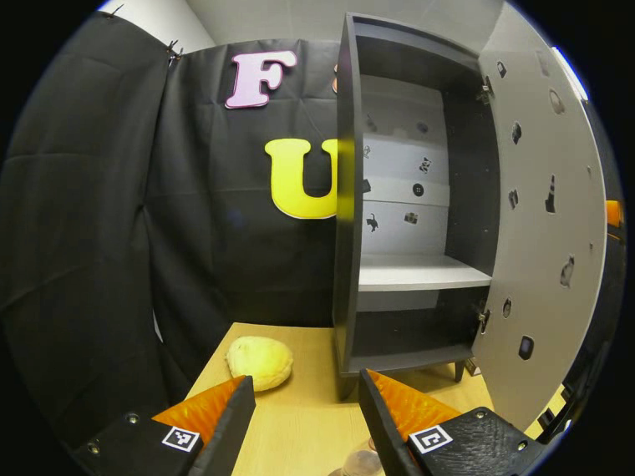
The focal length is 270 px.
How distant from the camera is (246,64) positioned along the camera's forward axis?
2.699ft

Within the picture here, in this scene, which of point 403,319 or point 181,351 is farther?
point 181,351

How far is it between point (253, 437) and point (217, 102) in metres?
1.188

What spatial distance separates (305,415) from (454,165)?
88.9 cm

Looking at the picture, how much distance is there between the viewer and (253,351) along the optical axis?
1.998 feet

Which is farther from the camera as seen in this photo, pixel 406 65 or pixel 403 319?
pixel 403 319

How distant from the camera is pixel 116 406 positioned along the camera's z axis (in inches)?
23.25

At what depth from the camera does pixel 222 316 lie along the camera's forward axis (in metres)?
1.001

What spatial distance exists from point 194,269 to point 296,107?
801mm

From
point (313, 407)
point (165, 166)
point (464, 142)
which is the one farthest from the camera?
point (165, 166)

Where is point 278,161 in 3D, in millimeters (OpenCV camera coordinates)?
(-133, -305, 888)

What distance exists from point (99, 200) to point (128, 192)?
0.152 m

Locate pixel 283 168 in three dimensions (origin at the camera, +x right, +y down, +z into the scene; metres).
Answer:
(-0.116, -0.278, 0.893)

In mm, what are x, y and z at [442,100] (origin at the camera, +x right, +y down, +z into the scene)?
(423, -529, 708)

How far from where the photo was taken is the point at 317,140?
88.8 cm

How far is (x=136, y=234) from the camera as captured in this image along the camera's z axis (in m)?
0.882

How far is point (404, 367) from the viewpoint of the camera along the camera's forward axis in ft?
1.636

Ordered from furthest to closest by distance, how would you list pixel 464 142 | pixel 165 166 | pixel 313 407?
pixel 165 166 → pixel 464 142 → pixel 313 407

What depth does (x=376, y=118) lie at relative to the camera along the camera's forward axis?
71.5 centimetres

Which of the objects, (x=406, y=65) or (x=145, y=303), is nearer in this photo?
(x=406, y=65)

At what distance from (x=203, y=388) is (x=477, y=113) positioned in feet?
3.721

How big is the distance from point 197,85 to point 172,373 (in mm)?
1481

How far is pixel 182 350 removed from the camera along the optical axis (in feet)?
3.317
